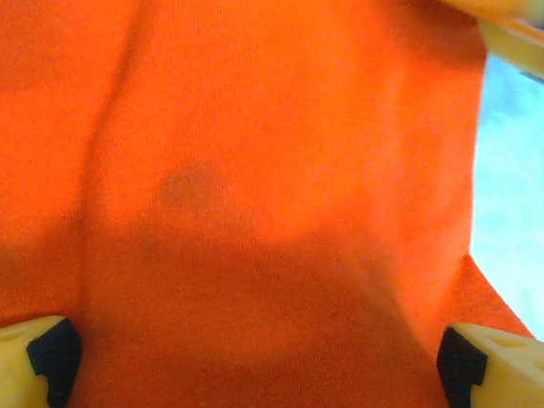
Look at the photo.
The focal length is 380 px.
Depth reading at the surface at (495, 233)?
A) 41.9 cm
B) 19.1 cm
B)
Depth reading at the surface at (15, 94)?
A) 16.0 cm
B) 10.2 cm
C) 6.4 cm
B)
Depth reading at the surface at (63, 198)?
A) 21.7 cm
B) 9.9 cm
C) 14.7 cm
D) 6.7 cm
B)
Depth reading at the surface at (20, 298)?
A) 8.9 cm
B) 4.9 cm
A)
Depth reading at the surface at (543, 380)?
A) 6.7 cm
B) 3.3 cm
A)
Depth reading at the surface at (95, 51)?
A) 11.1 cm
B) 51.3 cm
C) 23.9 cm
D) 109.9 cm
A)
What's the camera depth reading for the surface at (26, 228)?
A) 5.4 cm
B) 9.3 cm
B)
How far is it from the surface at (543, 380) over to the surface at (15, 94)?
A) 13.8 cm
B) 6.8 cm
A)
